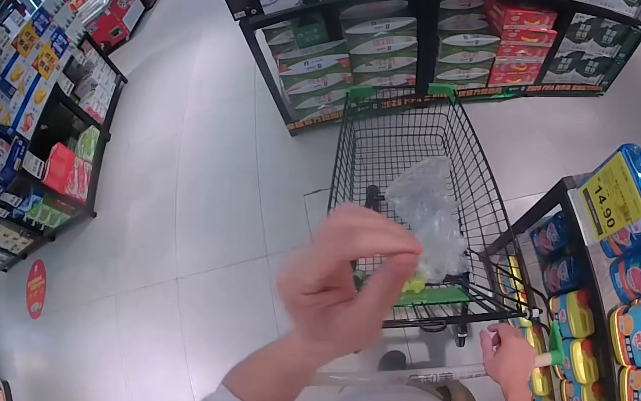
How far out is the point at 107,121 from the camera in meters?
2.530

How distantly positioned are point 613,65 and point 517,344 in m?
2.328

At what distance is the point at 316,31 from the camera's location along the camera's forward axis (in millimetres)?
1408

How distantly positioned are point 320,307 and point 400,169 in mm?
1037

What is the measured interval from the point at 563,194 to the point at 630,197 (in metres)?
0.242

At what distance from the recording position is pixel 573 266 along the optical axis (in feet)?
2.259

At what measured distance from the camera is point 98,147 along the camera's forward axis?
239.0 centimetres

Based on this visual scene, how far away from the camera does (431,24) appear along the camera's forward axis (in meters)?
1.294

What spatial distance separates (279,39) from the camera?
178.4 cm

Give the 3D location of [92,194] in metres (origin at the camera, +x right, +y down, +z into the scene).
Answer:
(-2.051, -0.142, 2.236)

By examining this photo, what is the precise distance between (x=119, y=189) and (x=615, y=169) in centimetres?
290.7

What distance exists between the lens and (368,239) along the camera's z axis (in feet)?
0.565

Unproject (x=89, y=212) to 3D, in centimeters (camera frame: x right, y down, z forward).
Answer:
(-205.9, 0.4, 219.2)

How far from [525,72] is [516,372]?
183.7cm

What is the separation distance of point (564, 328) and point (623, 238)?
41.2 centimetres

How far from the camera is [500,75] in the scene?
5.053ft

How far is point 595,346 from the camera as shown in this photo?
540 millimetres

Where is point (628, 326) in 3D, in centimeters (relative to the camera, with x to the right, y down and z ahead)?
(63.9, 23.9, 36.8)
